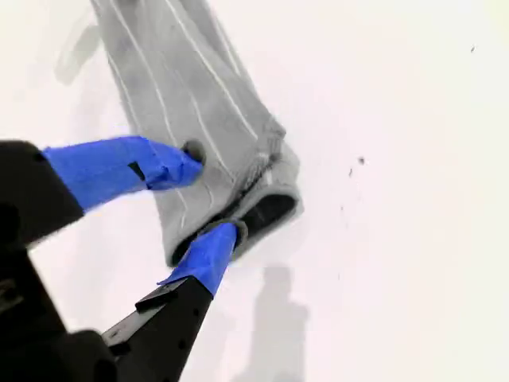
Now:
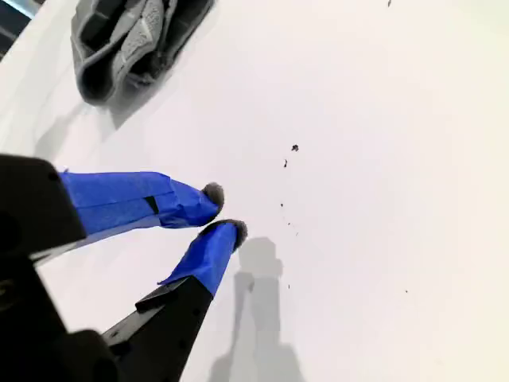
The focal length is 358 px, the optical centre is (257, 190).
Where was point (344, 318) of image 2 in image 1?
[385, 312]
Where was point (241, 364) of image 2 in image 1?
[294, 325]
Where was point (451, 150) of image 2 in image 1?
[496, 209]
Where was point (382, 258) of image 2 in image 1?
[423, 276]
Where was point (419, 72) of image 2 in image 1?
[486, 136]
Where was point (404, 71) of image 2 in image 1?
[474, 130]
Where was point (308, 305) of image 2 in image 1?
[356, 295]
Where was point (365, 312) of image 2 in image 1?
[402, 311]
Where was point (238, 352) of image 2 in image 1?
[293, 316]
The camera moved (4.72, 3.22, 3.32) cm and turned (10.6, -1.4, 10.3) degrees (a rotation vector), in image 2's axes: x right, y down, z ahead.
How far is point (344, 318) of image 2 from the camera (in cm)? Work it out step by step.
Same point in image 1: (385, 312)
Lens distortion: small
With the camera's turn undone = (385, 312) rotated by (-10.6, 1.4, -10.3) degrees = (434, 364)
Disparity in x = 434 − 344 = 90 px
Pixels from centre = 434 − 257 = 177 px
Depth = (focal length × move right − pixels from centre × move ahead) / disparity = (358 × 4.72 − 177 × 3.32) / 90 = (1689.76 − 587.64) / 90 = 1102.12 / 90 = 12.2 cm
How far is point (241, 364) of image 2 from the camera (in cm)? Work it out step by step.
Same point in image 1: (294, 325)
Lens distortion: small
With the camera's turn undone = (294, 325) rotated by (-10.6, 1.4, -10.3) degrees = (339, 397)
Disparity in x = 339 − 241 = 98 px
Pixels from centre = 339 − 257 = 82 px
Depth = (focal length × move right − pixels from centre × move ahead) / disparity = (358 × 4.72 − 82 × 3.32) / 98 = (1689.76 − 272.24) / 98 = 1417.52 / 98 = 14.5 cm
